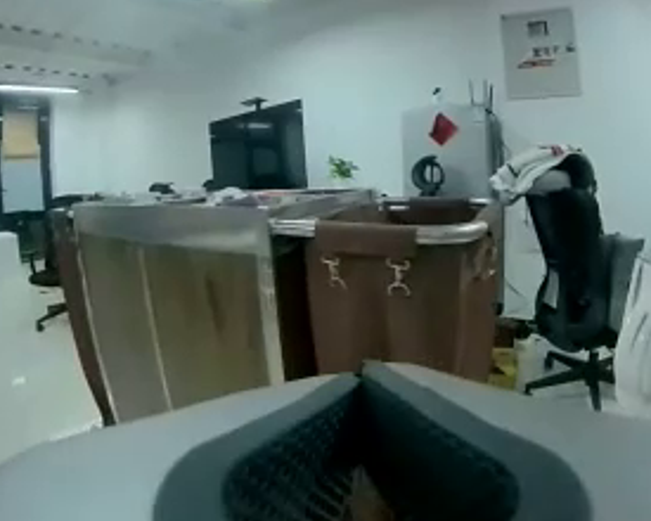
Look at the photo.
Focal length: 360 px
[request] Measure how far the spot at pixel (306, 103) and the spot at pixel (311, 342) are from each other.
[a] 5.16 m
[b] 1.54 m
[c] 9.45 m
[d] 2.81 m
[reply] d
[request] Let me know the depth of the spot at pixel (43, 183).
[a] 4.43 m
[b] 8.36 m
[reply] a
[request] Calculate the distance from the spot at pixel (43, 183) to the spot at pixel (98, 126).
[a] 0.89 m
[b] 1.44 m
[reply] b
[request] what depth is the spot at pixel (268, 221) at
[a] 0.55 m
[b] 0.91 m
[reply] a
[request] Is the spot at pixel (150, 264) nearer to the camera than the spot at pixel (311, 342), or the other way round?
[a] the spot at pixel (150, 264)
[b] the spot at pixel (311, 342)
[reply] b
